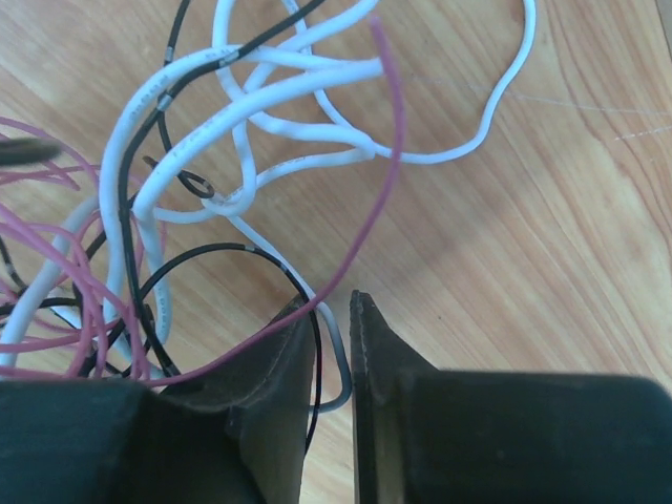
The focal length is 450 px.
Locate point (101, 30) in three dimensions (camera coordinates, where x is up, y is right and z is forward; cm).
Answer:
(5.0, -5.3, 10.2)

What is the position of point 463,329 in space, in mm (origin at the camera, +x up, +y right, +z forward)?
(-29, 48, 168)

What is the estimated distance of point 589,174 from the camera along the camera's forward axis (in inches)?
5.84

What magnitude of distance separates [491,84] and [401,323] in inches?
3.27

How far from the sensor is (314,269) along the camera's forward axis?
0.14m

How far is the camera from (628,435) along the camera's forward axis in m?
0.03

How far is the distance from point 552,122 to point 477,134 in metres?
0.03

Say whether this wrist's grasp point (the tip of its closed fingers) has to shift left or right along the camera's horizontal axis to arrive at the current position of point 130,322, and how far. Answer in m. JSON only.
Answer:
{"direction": "left", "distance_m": 0.049}

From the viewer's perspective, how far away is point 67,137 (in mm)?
111

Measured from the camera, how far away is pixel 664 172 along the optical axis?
0.15 m

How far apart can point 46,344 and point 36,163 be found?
4.4cm

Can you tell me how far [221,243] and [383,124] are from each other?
0.06 metres

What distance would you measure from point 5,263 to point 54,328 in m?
0.02

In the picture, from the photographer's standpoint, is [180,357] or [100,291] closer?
[100,291]

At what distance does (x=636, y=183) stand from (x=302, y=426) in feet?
0.45

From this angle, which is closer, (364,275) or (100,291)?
(100,291)

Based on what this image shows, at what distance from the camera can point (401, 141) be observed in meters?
0.13

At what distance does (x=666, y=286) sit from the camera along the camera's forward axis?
18.1 cm

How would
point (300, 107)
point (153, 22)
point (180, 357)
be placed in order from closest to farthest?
point (153, 22) < point (300, 107) < point (180, 357)

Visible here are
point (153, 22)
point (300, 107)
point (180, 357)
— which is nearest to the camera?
point (153, 22)

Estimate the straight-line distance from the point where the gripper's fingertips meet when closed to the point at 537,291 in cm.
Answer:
8.0

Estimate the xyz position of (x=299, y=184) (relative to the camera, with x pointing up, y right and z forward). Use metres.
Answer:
(0.019, -0.010, 0.129)

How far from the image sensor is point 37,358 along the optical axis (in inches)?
5.27

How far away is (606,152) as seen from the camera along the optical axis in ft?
0.48

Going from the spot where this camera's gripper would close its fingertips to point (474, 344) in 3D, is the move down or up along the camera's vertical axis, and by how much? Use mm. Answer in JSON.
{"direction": "down", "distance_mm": 19}

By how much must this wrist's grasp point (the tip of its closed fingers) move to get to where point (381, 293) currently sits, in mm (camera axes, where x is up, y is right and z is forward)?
(3, 18, 3)

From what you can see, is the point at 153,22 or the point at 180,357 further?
the point at 180,357
